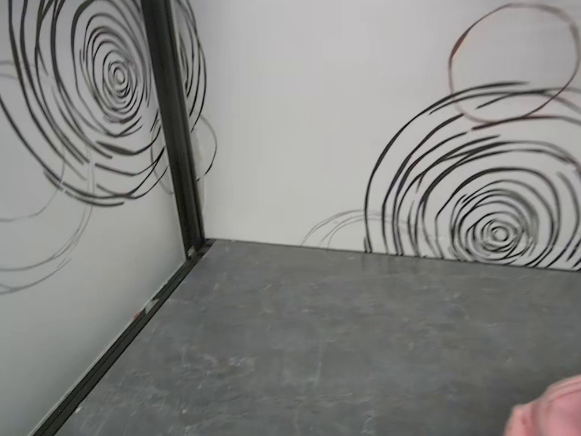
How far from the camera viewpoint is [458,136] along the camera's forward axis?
529mm

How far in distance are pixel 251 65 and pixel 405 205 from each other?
0.282m

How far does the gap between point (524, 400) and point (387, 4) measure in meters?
0.410

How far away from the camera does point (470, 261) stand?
22.42 inches

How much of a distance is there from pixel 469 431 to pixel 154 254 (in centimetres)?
42.0

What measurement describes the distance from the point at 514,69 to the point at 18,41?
0.520m

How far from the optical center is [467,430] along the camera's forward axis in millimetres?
310

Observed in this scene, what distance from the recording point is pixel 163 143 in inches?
21.97

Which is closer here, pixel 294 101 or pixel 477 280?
pixel 477 280

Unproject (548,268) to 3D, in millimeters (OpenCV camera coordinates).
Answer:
(321, 63, 550)

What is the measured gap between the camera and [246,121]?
1.914ft

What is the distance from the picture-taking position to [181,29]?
1.826 ft

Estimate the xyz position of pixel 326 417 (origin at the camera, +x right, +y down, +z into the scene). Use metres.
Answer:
(0.028, 0.153, 0.314)

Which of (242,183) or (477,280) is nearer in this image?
(477,280)

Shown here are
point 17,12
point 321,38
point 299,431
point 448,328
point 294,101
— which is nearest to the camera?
point 299,431

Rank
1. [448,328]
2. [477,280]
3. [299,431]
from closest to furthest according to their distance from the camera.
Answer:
[299,431] → [448,328] → [477,280]

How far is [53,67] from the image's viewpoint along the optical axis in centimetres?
36.3

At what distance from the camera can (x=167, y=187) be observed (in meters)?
0.573

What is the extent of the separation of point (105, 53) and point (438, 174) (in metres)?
0.441

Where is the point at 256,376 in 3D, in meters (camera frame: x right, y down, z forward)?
(-0.033, 0.139, 0.351)

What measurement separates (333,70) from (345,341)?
0.326 meters

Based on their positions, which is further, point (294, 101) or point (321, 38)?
point (294, 101)

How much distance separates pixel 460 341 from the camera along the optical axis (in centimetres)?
39.6
